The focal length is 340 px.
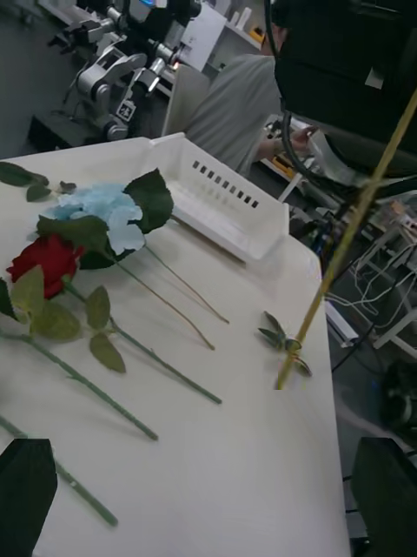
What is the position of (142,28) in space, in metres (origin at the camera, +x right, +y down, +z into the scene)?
(-0.377, -1.483, 1.995)

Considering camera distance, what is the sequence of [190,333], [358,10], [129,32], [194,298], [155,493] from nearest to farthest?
1. [358,10]
2. [155,493]
3. [190,333]
4. [194,298]
5. [129,32]

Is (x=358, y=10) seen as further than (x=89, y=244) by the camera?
No

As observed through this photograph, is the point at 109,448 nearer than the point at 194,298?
Yes

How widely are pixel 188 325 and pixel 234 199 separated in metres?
0.547

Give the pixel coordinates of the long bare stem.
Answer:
(335, 260)

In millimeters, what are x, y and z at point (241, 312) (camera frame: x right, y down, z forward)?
(65, 64, 643)

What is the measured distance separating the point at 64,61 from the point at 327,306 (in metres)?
4.229

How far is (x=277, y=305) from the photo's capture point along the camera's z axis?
0.742m

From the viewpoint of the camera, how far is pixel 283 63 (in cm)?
15.0

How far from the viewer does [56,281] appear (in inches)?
15.40

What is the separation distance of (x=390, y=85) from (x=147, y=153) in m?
0.662

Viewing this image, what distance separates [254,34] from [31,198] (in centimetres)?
573.4

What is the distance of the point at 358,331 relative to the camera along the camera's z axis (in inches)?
111.58

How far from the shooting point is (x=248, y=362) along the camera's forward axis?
1.784 feet

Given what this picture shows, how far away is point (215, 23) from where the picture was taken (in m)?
2.777

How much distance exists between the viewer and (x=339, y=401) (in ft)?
6.569

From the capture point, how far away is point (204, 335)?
53.6 cm
